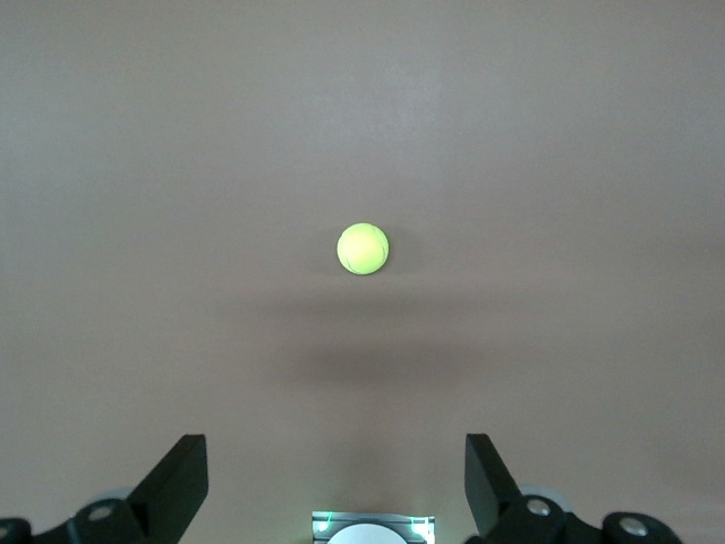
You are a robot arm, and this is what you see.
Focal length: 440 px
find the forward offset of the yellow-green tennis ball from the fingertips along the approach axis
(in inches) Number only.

15.6

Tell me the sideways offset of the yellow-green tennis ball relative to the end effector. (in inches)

right by 0.2

